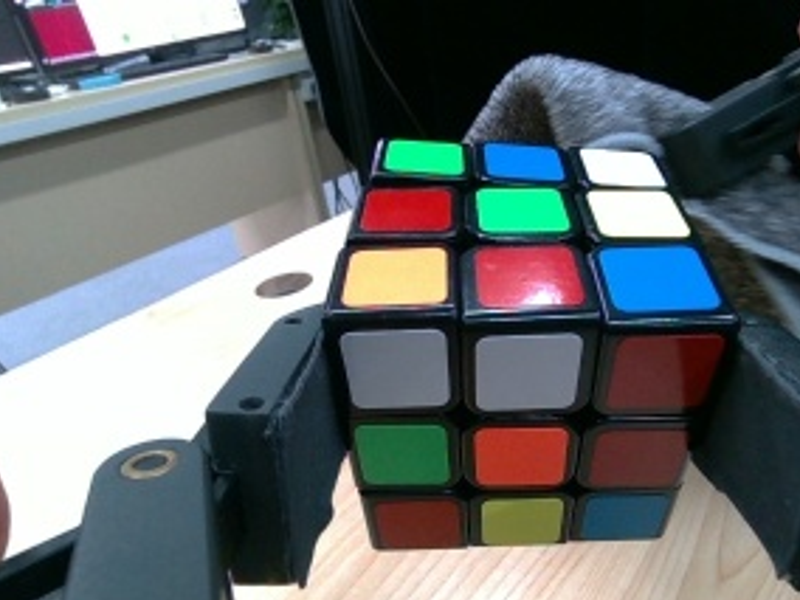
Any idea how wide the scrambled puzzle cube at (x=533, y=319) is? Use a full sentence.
For the scrambled puzzle cube at (x=533, y=319), the width is 57 millimeters.

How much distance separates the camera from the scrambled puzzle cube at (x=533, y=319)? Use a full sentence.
Relative to the camera, the scrambled puzzle cube at (x=533, y=319) sits at a depth of 84 millimeters.

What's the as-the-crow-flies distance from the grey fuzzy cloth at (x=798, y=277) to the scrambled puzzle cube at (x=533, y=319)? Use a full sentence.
The actual distance between the grey fuzzy cloth at (x=798, y=277) and the scrambled puzzle cube at (x=533, y=319) is close to 151 millimeters.

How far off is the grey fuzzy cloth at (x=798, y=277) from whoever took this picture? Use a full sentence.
The grey fuzzy cloth at (x=798, y=277) is at a depth of 196 millimeters.

